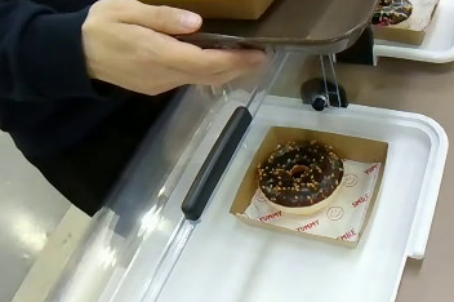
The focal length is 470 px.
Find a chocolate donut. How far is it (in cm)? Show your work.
Location: (302, 173)
Edge pixels: (258, 175), (342, 175)
Apparent size = 342 - 258 = 84 px
Actual size ≈ 9.1 cm
Depth = focal length · actual size / apparent size = 470 · 9.1 / 84 = 50.9 cm
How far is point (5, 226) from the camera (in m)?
1.914
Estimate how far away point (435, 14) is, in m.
0.637
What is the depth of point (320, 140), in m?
0.527
